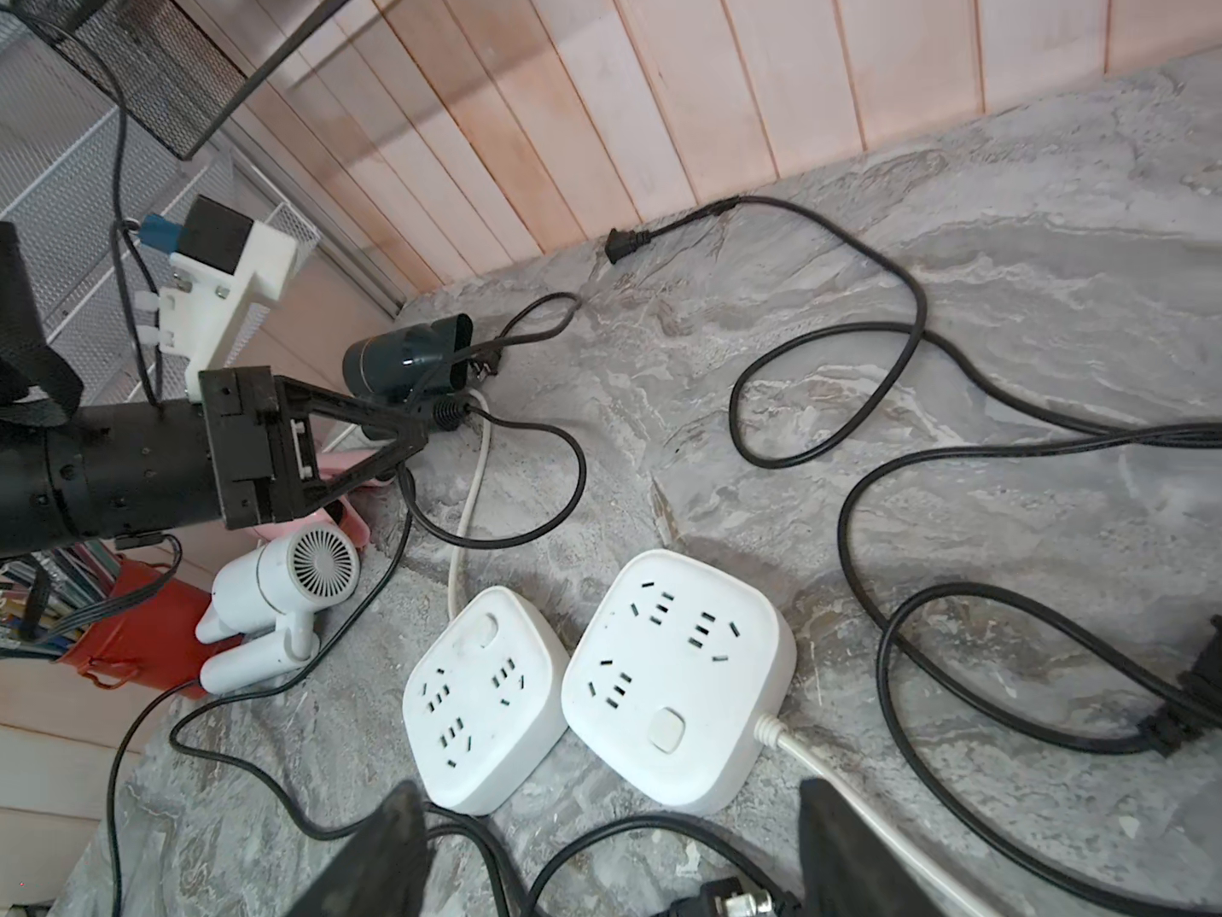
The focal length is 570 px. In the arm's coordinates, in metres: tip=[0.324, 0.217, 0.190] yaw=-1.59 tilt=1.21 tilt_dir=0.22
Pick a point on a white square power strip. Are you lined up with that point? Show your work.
White square power strip: at (685, 656)
Where the gripper would land if lowered vertically: (871, 909)
Gap right in the picture ≈ -0.053 m
Gap up in the picture ≈ 0.090 m
Picture right, in the arm's axes = (cos(yaw), sin(yaw)) = (cos(-1.59), sin(-1.59)) = (-0.019, -1.000)
Picture up, in the arm's axes = (-sin(yaw), cos(yaw)) = (1.000, -0.019)
Move = gap right * picture right + gap up * picture up = -0.053 * (-0.019, -1.000) + 0.090 * (1.000, -0.019) = (0.091, 0.051) m
Goal = tip + move = (0.324, 0.217) + (0.091, 0.051) = (0.415, 0.268) m
Distance to move = sqrt(0.091^2 + 0.051^2) = 0.104 m
Lined up (within 0.02 m)? 0.104 >= 0.02, so no
